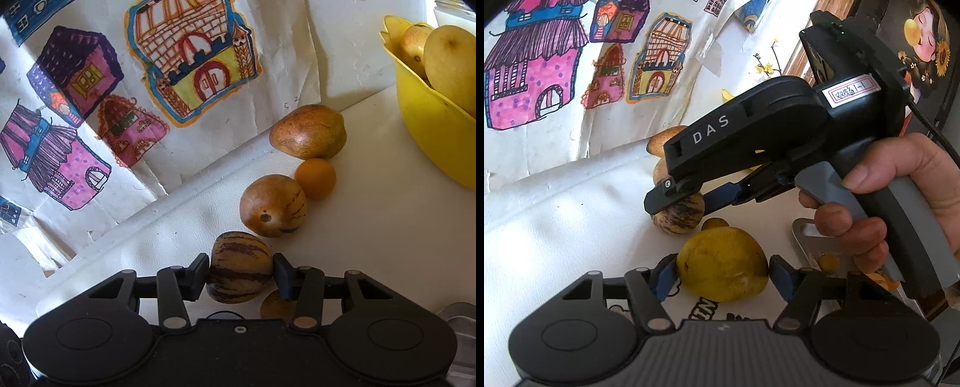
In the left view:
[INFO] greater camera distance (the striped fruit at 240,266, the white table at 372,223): The white table
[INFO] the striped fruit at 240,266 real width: 3.6 centimeters
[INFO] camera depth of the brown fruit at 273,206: 15.1 centimeters
